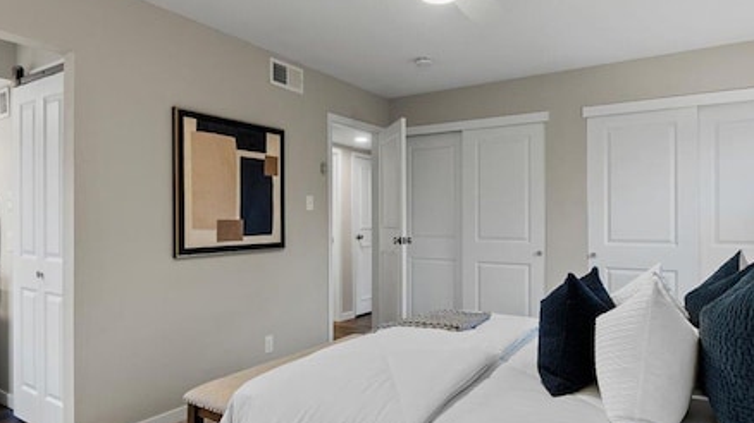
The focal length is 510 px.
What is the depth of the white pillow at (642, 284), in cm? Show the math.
Edge pixels: (613, 301), (681, 301)
Actual span: about 24.4 cm
Apparent span = 681 - 613 = 68 px
Distance = focal length * actual span / apparent span = 510 * 24.4 / 68 = 183.0 cm
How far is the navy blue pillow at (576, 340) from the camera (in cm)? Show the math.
Edge pixels: (572, 272), (562, 396)
Actual span: about 36.8 cm
Apparent span = sqrt((572 - 562)^2 + (396 - 272)^2) = 124 px
Distance = focal length * actual span / apparent span = 510 * 36.8 / 124 = 151.4 cm
